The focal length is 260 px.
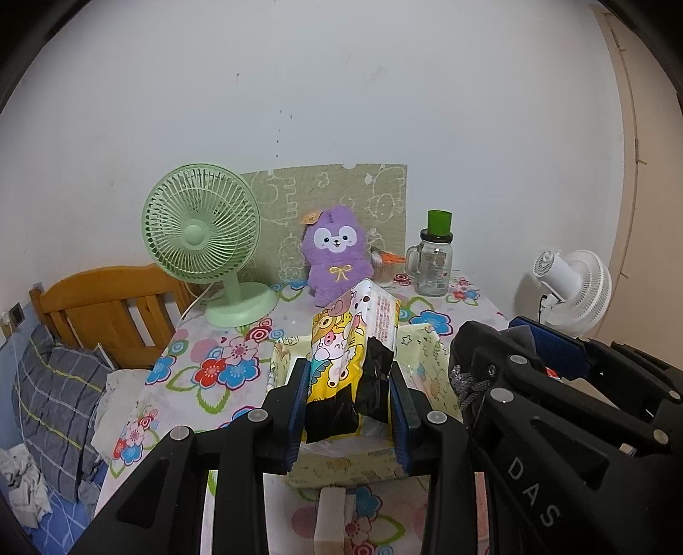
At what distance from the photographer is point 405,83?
0.451 metres

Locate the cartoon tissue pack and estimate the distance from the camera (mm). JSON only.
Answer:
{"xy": [350, 359], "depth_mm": 98}

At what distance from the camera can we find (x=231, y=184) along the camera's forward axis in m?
0.352

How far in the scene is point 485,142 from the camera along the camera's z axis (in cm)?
53.3

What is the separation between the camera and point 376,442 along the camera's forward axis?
89mm

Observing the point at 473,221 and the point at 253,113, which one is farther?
the point at 473,221

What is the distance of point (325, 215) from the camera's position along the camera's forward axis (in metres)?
0.570

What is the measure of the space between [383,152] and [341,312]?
21.76 inches

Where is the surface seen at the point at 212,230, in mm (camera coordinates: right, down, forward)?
(-207, -106, 366)

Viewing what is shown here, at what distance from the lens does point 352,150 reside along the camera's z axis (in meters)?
0.532

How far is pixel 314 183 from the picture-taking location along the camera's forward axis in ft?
1.845

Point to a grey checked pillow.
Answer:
[56,406]

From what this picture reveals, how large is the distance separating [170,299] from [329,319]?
71.5cm

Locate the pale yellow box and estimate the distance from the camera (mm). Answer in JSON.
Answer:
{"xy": [421, 342], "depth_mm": 326}

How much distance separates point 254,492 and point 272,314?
20.10 inches

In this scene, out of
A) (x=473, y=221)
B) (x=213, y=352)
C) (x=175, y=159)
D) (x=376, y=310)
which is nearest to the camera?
(x=376, y=310)

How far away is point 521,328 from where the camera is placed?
116mm

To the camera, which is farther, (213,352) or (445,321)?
(445,321)

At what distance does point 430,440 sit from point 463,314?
1.603 ft

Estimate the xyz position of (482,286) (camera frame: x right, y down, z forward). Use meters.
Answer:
(0.434, -0.036, 0.748)
